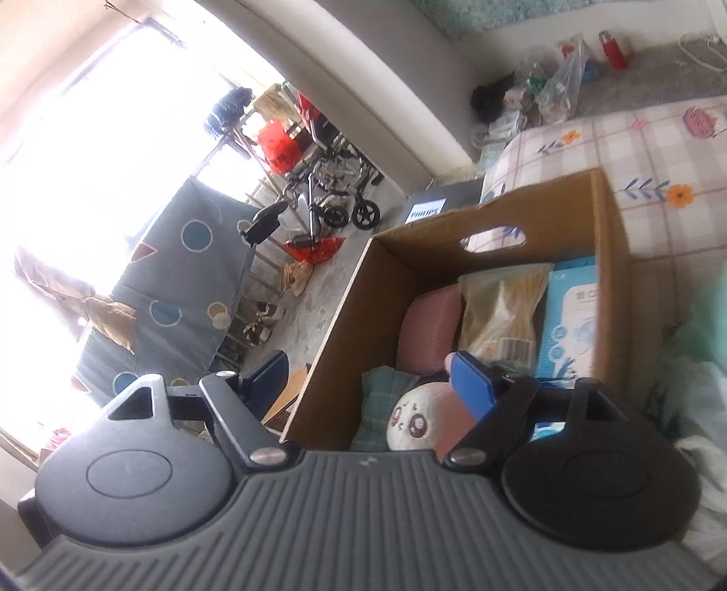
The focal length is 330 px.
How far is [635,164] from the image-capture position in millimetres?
336

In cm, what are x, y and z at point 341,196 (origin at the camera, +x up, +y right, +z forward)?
(52.3, -18.3, 215.0)

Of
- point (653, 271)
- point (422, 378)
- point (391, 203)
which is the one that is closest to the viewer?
point (653, 271)

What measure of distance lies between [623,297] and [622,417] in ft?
0.708

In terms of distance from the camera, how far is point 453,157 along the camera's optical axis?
165.4cm

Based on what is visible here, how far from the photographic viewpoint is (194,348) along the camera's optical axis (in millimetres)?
2115

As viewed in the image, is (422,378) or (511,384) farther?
(422,378)

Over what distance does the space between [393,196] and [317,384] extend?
1.730 meters

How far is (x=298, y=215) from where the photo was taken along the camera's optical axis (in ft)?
6.999

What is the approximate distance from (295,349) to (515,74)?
1996 mm

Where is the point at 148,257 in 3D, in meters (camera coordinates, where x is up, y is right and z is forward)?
(0.137, -1.515, 1.973)

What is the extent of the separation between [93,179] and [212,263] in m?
1.182

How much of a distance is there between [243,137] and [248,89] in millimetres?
386

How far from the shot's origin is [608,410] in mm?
66

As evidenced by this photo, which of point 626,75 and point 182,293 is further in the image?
point 182,293

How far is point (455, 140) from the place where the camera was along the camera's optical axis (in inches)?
60.83

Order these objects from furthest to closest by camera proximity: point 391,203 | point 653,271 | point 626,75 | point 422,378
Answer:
point 391,203, point 626,75, point 422,378, point 653,271

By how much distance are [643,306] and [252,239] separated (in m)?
2.102

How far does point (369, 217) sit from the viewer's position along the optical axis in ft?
6.661

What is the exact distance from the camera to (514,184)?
1.701ft

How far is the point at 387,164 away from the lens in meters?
1.696

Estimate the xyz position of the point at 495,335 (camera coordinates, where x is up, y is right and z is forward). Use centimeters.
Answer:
(-6.0, 13.2, 33.3)
